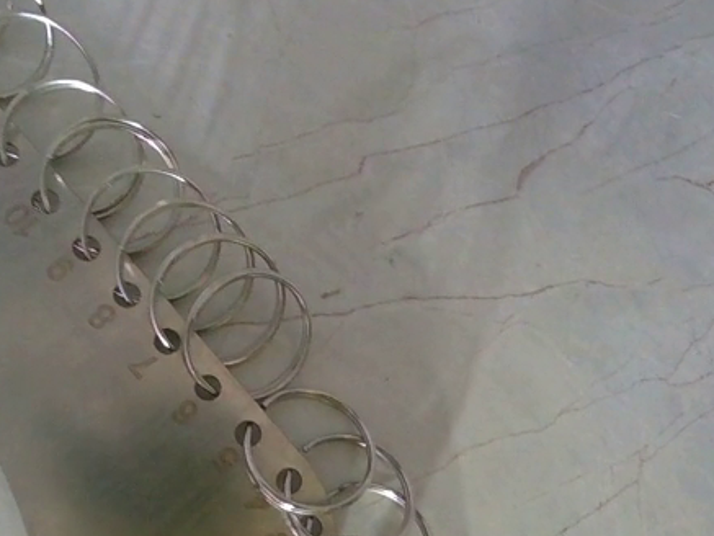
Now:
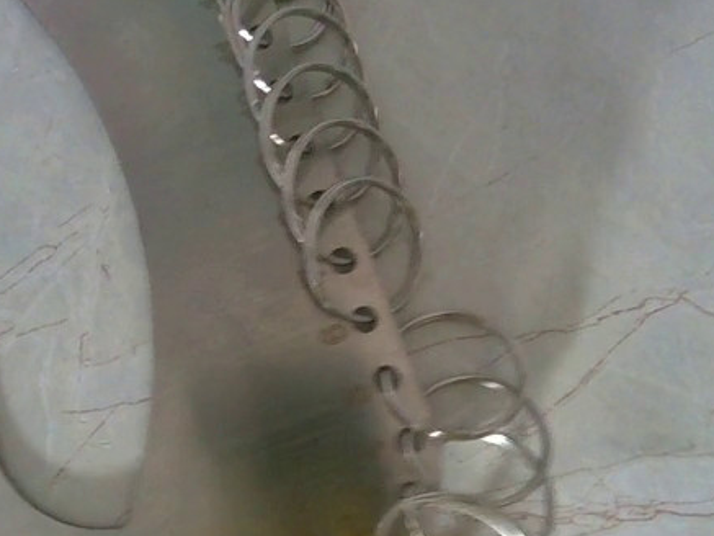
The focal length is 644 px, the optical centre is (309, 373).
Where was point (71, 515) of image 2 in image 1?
out of view
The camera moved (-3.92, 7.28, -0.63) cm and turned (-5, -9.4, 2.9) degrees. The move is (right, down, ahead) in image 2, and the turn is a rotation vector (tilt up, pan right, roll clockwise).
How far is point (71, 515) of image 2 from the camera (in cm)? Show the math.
Match in image 1: out of view, so can't triangulate
Estimated depth: about 9.8 cm
